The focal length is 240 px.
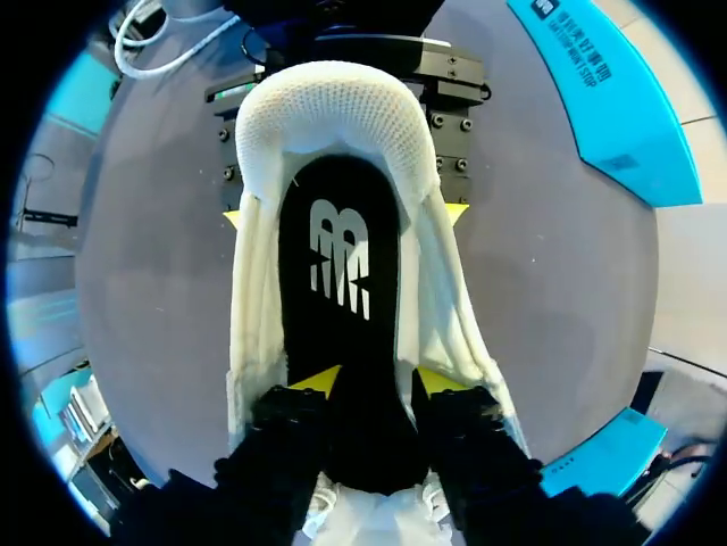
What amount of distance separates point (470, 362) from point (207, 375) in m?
0.191

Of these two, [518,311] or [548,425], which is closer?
[518,311]

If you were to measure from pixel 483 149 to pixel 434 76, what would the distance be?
10.7cm

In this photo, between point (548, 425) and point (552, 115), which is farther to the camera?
point (548, 425)

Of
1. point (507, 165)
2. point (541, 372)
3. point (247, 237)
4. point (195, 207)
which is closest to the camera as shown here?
point (247, 237)

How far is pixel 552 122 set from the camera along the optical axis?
16.3 centimetres

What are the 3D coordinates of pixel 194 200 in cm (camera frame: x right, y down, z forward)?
(-14.1, -6.0, 13.4)

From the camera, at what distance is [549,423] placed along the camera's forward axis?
19.2 cm

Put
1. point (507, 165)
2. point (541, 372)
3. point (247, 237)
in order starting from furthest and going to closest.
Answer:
point (541, 372) > point (507, 165) > point (247, 237)

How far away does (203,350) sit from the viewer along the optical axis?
0.472 ft

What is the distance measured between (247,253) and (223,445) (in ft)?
0.708

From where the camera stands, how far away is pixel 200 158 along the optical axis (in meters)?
0.131

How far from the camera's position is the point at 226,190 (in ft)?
0.302

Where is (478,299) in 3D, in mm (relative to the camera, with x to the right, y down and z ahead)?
(72, 15, 165)

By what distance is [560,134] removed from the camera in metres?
0.165

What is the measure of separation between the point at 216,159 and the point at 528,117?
278mm

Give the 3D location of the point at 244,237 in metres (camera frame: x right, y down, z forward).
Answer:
(-0.043, -0.013, 0.066)

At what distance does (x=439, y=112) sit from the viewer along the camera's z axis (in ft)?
0.283

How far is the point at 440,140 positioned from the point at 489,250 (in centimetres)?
9.7

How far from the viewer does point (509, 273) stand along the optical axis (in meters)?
0.166

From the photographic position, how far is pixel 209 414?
0.147m

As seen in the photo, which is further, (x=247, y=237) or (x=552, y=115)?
(x=552, y=115)
